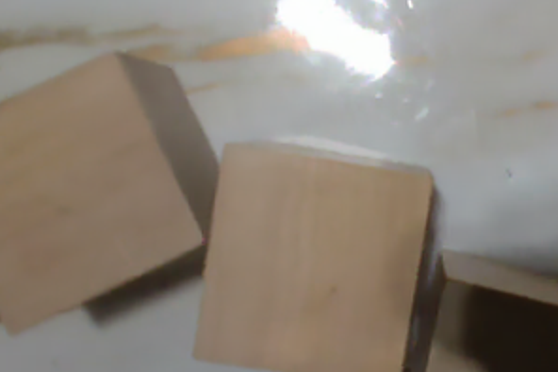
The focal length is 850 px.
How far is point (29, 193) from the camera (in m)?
0.19
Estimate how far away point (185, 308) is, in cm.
24.5
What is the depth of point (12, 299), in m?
0.20
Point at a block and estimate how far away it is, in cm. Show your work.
Position in the image: (74, 176)
Opposite edges: (37, 87), (127, 283)
Size in the image = sqrt((127 - 37)^2 + (283 - 87)^2) = 216 px
Real size ≈ 4.8 cm
Distance from the camera = focal length * real size / size in the image = 850 * 4.8 / 216 = 18.9 cm
